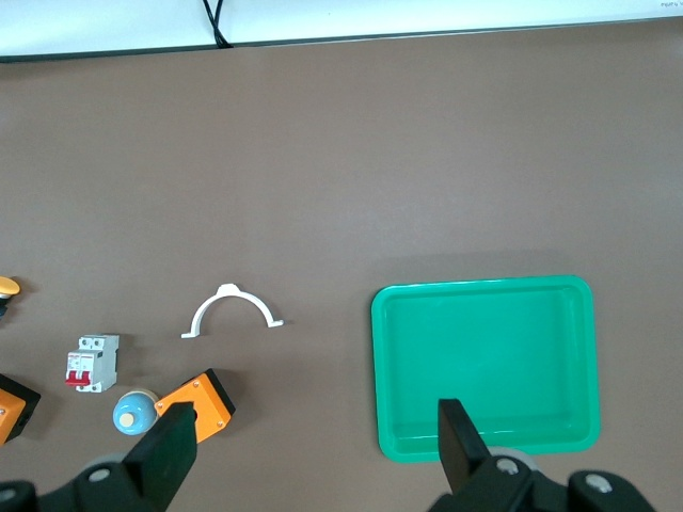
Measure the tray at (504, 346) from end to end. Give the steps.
True size ≈ 32.8 cm
Endpoints: (375, 375), (596, 361)
Size in the image = sqrt((596 - 375)^2 + (375 - 361)^2) = 221 px
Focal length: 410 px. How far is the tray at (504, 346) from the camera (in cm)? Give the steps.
Depth = focal length * true size / size in the image = 410 * 32.8 / 221 = 60.9 cm
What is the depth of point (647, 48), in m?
0.65
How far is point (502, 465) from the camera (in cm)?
10.4
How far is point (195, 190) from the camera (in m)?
0.63
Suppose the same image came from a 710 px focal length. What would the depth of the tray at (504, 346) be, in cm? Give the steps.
Depth = focal length * true size / size in the image = 710 * 32.8 / 221 = 105.4 cm
